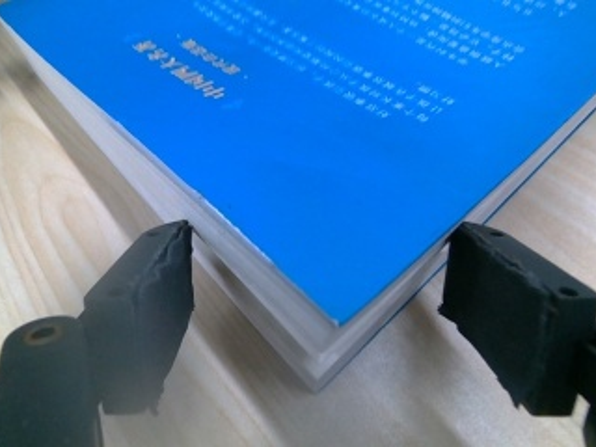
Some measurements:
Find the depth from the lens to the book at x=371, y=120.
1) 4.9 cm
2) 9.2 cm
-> 2)
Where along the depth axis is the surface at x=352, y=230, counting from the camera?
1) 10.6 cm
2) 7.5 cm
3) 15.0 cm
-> 2)
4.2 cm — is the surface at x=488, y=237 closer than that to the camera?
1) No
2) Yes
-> 1)
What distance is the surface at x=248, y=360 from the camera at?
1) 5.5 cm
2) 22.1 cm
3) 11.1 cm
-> 3)
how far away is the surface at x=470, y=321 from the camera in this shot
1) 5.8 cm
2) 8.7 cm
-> 2)
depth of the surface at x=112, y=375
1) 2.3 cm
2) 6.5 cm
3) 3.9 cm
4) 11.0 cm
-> 2)
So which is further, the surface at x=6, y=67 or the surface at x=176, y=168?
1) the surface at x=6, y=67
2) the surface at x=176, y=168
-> 1)
